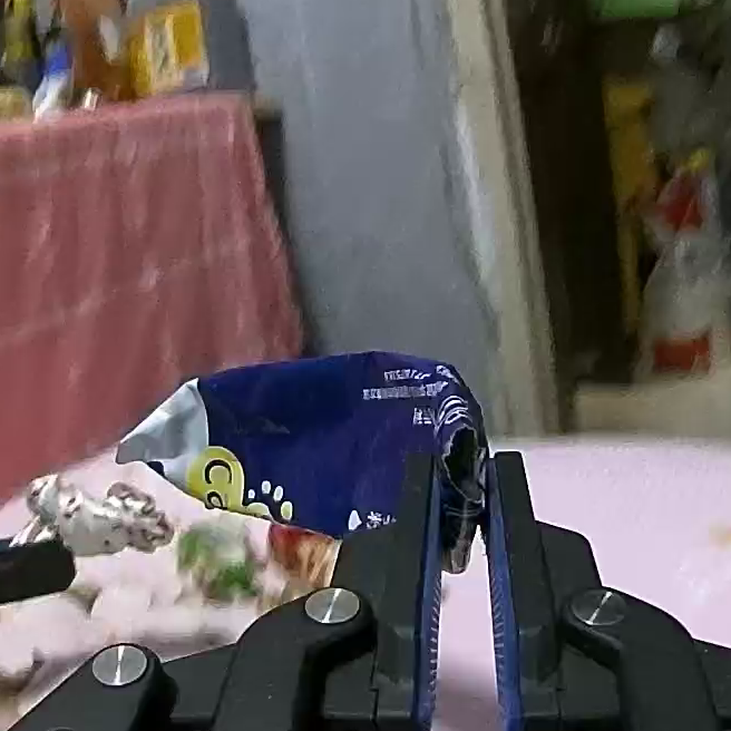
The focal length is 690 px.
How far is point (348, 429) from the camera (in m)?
0.149
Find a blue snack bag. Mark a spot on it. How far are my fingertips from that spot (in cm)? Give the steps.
Where the fingertips would meet: at (457, 486), depth ≈ 12.9 cm
Blue snack bag: at (306, 440), depth ≈ 15.2 cm
Forward = object depth - fingertip depth = 15.2 - 12.9 = 2.3 cm
Right of the fingertips ≈ -3.4 cm
Down from the fingertips ≈ -0.4 cm
Straight-line distance = √(forward² + right² + down²) = √(2.3² + (-3.4)² + (-0.4)²) = 4.1 cm
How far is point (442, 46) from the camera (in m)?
0.678
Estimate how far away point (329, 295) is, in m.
0.795
